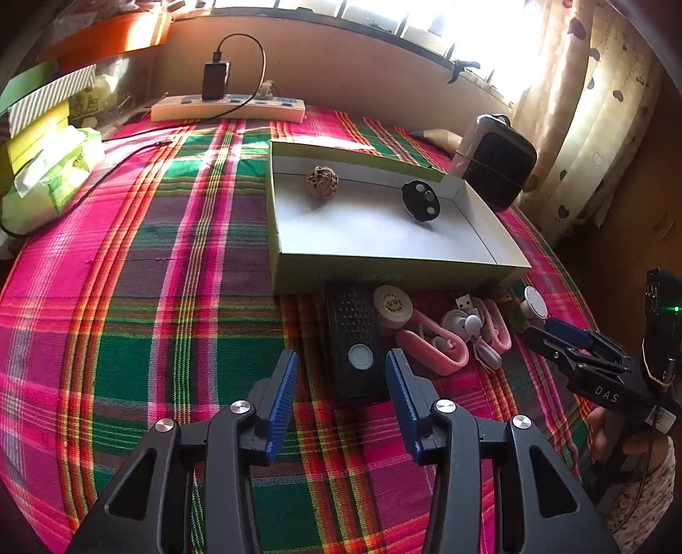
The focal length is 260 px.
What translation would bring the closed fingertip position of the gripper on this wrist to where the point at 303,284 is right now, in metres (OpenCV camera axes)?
(-0.021, -0.038, 0.020)

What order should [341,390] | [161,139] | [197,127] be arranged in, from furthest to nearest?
1. [197,127]
2. [161,139]
3. [341,390]

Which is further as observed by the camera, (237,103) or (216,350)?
(237,103)

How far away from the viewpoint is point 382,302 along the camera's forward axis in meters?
0.152

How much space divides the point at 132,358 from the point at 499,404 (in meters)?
0.236

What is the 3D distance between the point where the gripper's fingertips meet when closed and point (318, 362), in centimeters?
1.5

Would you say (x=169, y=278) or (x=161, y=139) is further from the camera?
(x=161, y=139)

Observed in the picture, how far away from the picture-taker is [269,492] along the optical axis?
91mm

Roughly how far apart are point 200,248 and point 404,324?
0.142 metres

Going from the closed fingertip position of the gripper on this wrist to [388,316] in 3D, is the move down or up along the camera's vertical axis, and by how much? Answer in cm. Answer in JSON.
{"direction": "up", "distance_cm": 2.0}

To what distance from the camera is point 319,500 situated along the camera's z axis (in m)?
0.094

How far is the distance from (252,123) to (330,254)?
0.311 meters

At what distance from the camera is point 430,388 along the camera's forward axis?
89 mm

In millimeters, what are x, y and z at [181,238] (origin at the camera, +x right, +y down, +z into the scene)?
(-114, -37, 161)

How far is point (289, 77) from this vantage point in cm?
42.3

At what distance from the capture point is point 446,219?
27.8cm

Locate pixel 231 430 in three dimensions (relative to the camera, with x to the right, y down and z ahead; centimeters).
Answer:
(-3.2, 4.2, 6.5)

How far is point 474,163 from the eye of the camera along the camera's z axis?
0.967ft

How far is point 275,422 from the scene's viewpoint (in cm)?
7.4

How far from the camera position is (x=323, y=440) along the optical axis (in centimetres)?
11.4

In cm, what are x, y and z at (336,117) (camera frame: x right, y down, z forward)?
(-0.9, -33.0, 42.8)

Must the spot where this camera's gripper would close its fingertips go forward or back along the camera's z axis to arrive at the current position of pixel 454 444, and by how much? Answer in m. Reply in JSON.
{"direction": "back", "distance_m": 0.071}

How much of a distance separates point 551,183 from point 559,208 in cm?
9.5

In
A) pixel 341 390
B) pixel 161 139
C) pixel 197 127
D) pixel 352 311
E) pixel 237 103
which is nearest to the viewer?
pixel 341 390

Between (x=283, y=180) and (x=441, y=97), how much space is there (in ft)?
1.822

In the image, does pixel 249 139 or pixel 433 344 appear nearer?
pixel 433 344

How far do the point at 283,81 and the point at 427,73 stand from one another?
0.337m
